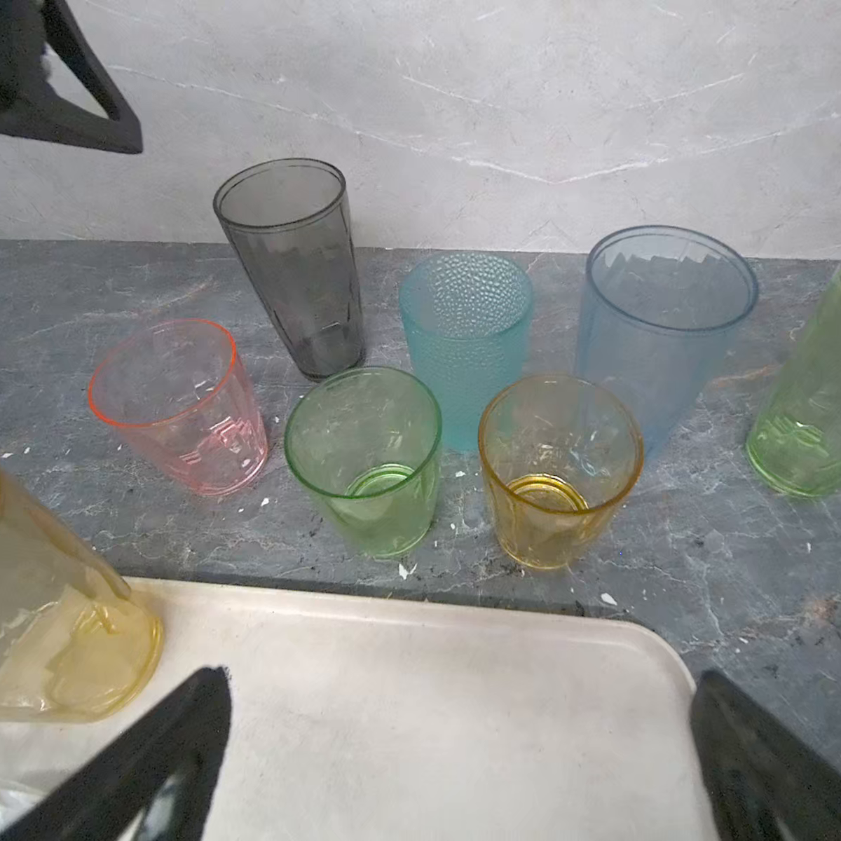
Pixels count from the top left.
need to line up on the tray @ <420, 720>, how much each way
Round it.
left: 2 cm and down: 15 cm
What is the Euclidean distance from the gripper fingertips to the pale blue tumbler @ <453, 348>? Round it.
approx. 19 cm
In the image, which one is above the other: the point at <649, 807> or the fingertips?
the fingertips
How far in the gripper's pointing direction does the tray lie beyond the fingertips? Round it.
approx. 9 cm
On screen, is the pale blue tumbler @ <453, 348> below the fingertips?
no
